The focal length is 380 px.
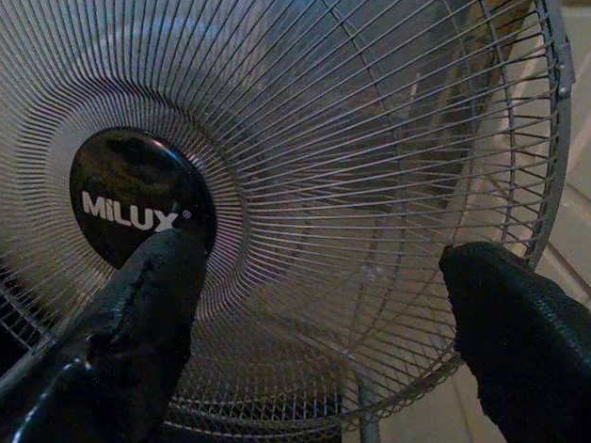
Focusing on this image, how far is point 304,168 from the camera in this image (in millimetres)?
170

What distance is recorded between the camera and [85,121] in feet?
0.628

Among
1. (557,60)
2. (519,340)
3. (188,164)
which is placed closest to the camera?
(519,340)

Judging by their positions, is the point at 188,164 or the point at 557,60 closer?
the point at 557,60

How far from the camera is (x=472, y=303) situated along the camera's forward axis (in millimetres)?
89

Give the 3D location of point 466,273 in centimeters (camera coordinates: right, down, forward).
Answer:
(4.1, 1.2, 9.1)

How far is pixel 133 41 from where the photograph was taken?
168 millimetres

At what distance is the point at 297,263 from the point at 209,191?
0.059m

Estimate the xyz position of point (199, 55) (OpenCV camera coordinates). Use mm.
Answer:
(-42, -72, 164)

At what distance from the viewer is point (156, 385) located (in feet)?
0.222

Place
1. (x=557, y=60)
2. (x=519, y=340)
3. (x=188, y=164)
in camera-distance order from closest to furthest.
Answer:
(x=519, y=340), (x=557, y=60), (x=188, y=164)

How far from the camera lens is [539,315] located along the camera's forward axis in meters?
0.067

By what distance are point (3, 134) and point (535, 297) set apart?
25.2 centimetres

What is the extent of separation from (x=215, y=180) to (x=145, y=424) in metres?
0.130

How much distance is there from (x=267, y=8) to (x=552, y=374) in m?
0.143

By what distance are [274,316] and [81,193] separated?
0.126 metres

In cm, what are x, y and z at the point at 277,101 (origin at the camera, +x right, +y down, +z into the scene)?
(-0.8, -5.0, 15.8)

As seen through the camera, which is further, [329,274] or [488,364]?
[329,274]

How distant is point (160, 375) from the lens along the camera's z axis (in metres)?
0.069

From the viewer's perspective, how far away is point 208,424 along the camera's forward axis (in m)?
0.278

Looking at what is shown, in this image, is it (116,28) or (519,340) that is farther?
(116,28)

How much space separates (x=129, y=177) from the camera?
186 millimetres

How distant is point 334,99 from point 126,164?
0.347ft
